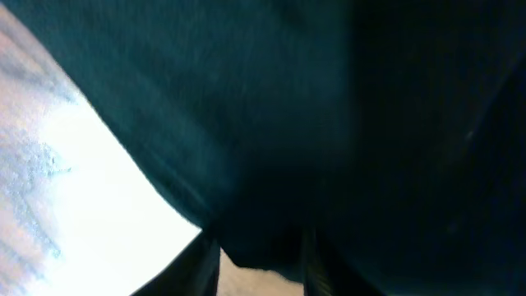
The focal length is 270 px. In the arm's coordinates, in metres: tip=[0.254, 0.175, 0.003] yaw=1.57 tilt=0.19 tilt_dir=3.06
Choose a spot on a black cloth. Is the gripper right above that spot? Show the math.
Black cloth: at (288, 107)
Going straight down, the gripper lands at: (259, 225)
Offset right in the image ~ 0.010 m
Offset up in the image ~ 0.048 m
Image right, in the arm's axes = (cos(yaw), sin(yaw)) = (cos(1.57), sin(1.57)) = (0.001, 1.000)
Image up, in the arm's axes = (-sin(yaw), cos(yaw)) = (-1.000, 0.001)
Move = offset right * image right + offset up * image up = 0.010 * (0.001, 1.000) + 0.048 * (-1.000, 0.001) = (-0.048, 0.010) m
New position = tip + move = (0.254, 0.175) + (-0.048, 0.010) = (0.206, 0.185) m
Length of the move = sqrt((-0.048)**2 + 0.010**2) = 0.049 m
Lined up (within 0.02 m)? 0.049 >= 0.02, so no
